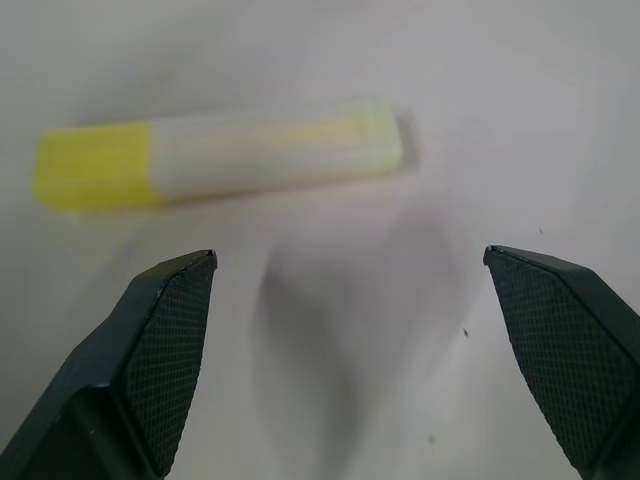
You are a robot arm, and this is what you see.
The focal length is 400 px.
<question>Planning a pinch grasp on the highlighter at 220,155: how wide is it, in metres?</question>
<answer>about 0.025 m</answer>
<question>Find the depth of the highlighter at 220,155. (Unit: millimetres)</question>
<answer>about 120 mm</answer>
